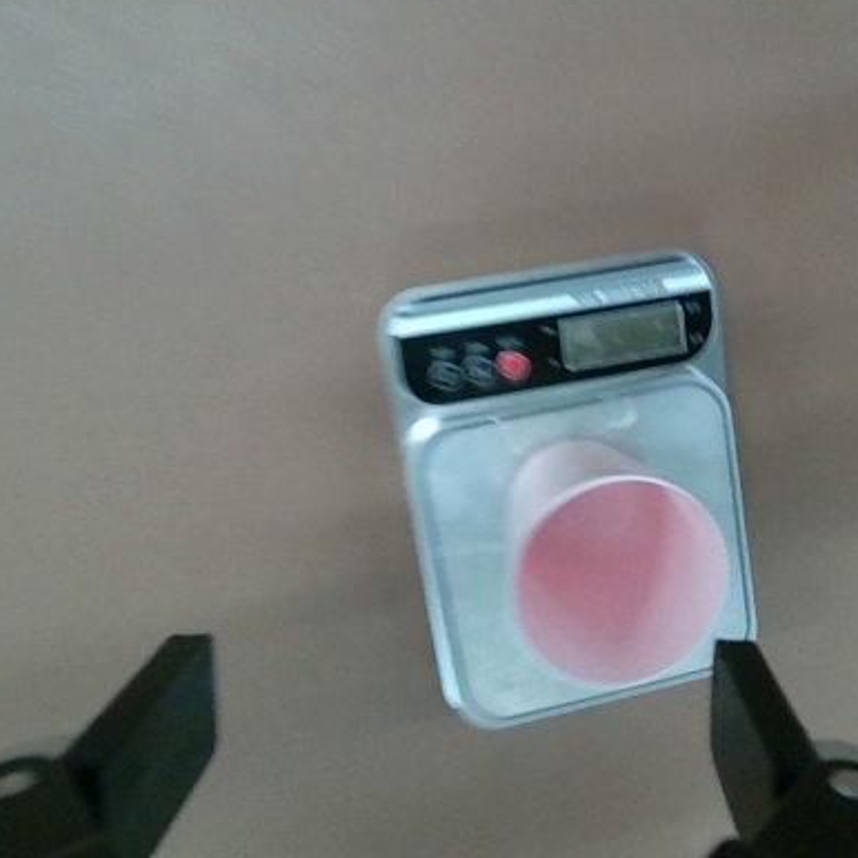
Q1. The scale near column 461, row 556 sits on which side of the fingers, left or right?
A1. left

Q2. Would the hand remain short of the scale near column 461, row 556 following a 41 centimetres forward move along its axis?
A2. no

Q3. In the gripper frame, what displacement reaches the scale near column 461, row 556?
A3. left by 1.4 centimetres, down by 4.5 centimetres, forward by 18.4 centimetres

